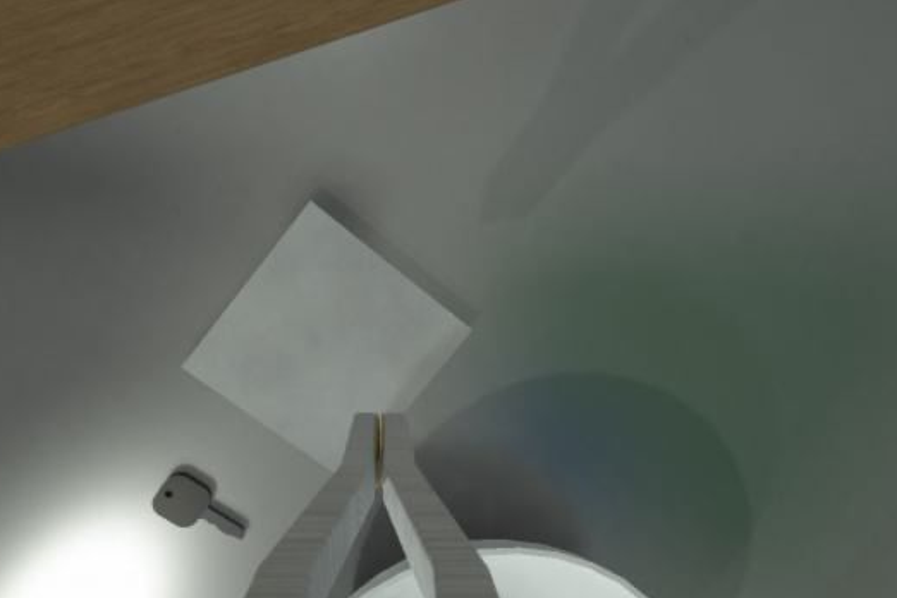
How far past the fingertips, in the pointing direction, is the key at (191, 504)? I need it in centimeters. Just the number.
4.2
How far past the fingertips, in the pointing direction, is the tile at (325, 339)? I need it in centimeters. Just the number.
6.0
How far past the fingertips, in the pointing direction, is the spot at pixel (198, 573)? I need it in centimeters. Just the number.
4.0
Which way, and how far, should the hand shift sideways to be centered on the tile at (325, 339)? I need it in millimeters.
left: 27
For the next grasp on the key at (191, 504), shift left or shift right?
left
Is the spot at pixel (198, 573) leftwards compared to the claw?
Yep
